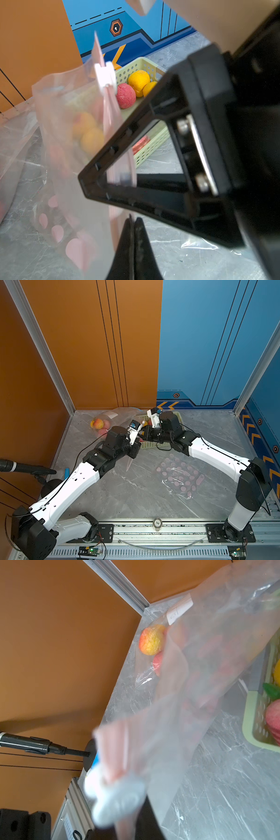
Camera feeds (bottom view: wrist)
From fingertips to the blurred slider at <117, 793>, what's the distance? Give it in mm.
20mm
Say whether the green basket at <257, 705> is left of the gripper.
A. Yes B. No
B
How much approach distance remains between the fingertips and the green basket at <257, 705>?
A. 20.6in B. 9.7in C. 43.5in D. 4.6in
D
